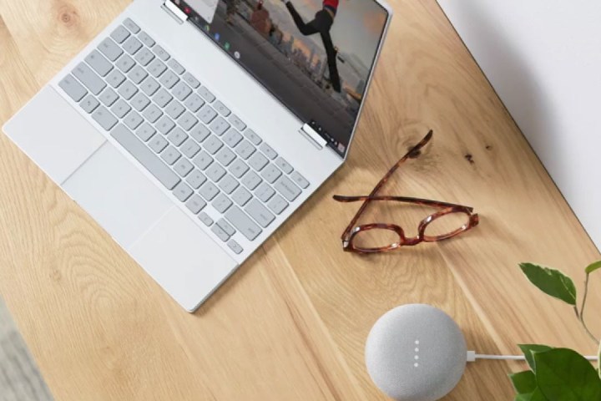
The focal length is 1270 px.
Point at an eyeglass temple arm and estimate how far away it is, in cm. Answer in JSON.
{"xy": [399, 200], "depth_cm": 129.3}
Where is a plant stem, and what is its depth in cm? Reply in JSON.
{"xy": [582, 311], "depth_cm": 114.7}
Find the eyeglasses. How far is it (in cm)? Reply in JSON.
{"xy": [396, 232], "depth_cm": 128.6}
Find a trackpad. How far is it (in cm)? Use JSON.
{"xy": [117, 195], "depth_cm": 130.8}
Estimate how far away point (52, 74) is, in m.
1.358
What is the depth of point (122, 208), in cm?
130.3
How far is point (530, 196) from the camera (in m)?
1.289
